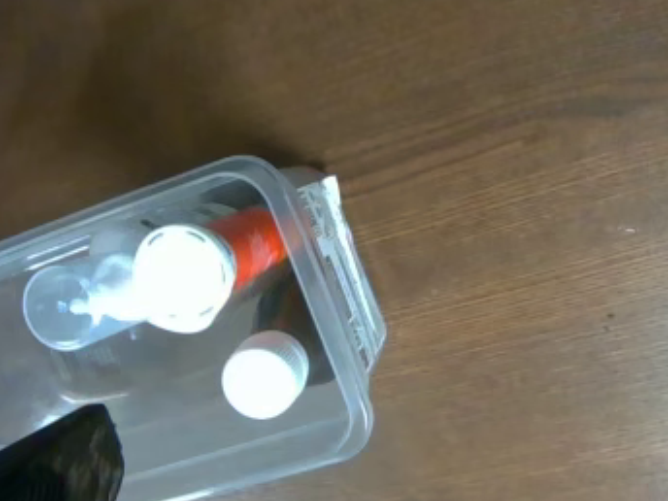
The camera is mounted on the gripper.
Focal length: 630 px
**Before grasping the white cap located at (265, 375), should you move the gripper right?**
No.

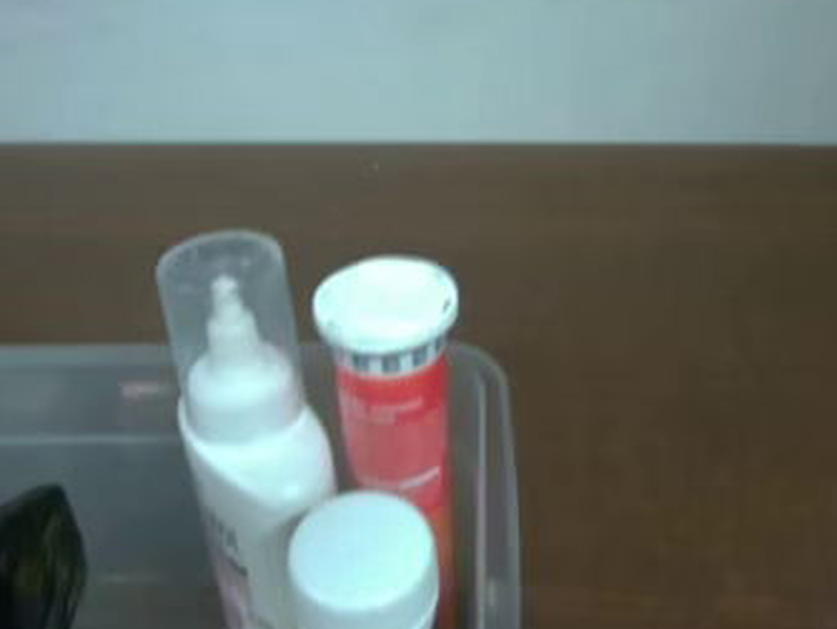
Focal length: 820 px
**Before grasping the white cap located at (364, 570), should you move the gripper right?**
No.

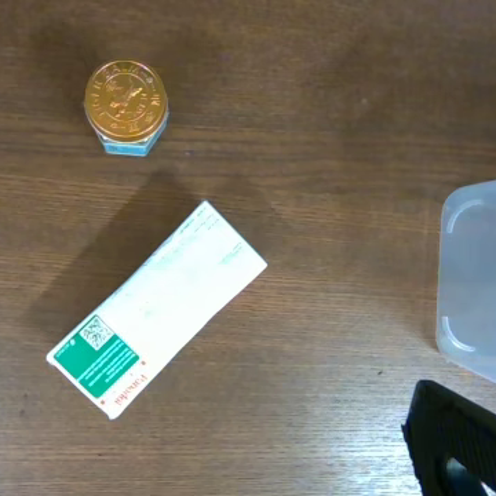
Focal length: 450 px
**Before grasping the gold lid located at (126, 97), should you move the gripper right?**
No.

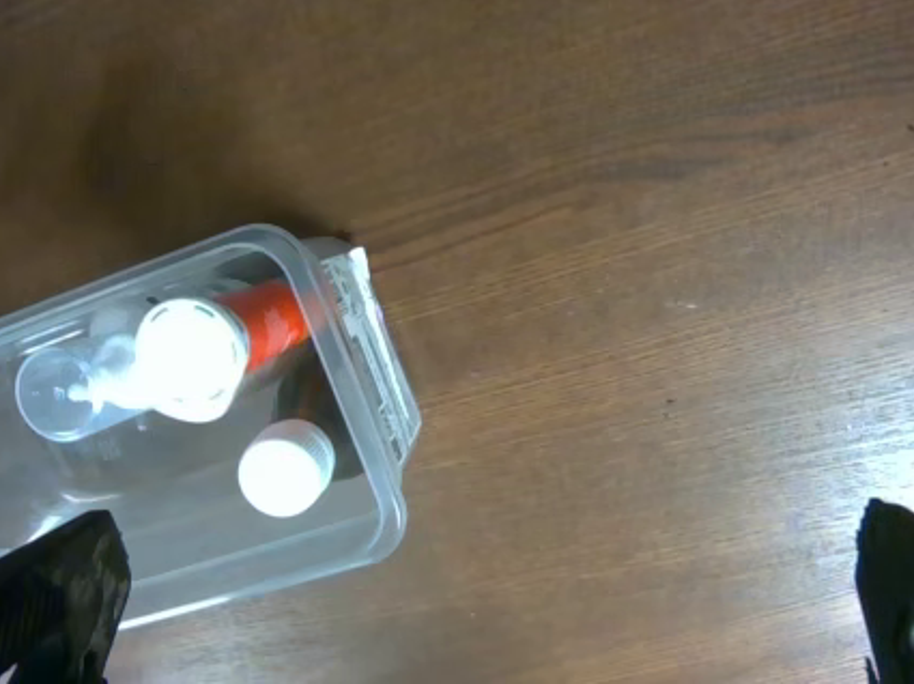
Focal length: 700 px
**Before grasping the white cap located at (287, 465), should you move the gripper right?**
No.

